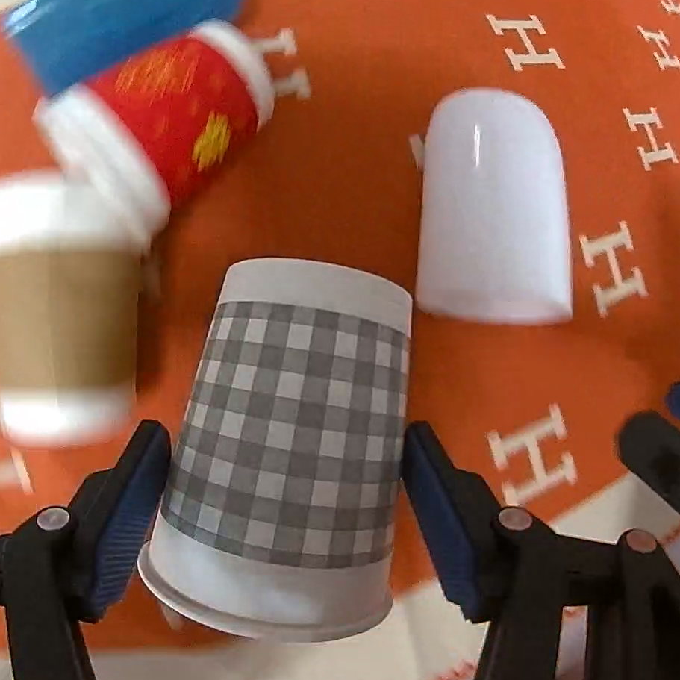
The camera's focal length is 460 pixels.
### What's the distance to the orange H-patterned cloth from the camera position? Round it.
21 cm

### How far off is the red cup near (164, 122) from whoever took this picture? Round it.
15 cm

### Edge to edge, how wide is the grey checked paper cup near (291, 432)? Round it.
5 cm

